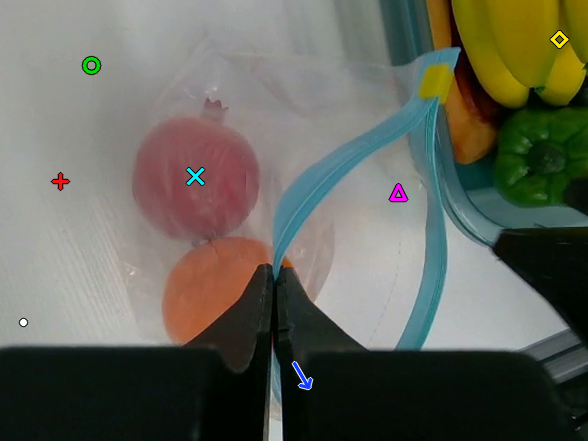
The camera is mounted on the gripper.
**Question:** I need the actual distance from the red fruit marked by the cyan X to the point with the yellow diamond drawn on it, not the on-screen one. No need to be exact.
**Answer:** Around 23 centimetres, point to point.

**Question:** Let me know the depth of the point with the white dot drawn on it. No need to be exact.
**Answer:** It's roughly 29 centimetres from the lens.

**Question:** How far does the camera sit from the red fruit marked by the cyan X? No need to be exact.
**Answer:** The red fruit marked by the cyan X sits about 28 centimetres away.

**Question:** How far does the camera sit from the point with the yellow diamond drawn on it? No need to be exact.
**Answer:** About 24 centimetres from the camera.

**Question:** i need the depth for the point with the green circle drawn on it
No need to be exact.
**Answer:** It's 28 centimetres away.

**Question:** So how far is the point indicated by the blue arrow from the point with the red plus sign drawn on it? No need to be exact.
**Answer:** Just about 30 centimetres.

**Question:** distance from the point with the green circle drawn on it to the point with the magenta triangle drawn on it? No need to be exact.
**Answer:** roughly 25 centimetres

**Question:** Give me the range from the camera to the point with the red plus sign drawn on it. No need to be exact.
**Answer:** It's roughly 28 centimetres from the lens.

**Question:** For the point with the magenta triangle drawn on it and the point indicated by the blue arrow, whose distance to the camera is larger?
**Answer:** It would be the point with the magenta triangle drawn on it.

